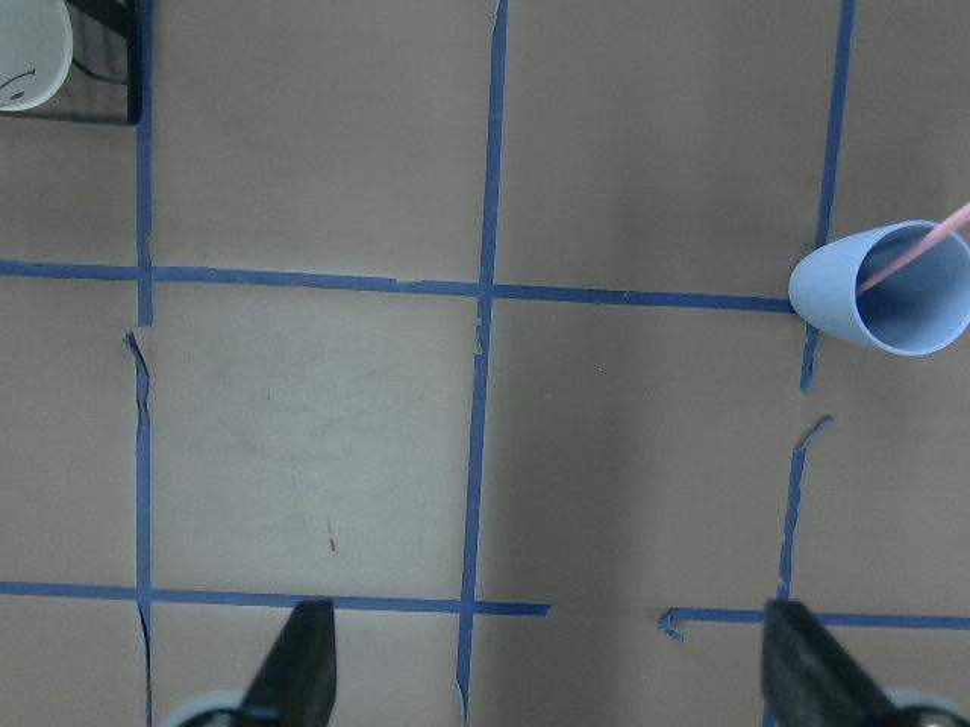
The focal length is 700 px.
- If the end effector should aim straight at the cup seen at (914, 314), what in-plane move is needed in mm?
= 261 to the right, 57 up
- How far is the cup seen at (914, 314) beyond where the jaws currently end, along the gripper axis in mm? Number only.
= 305
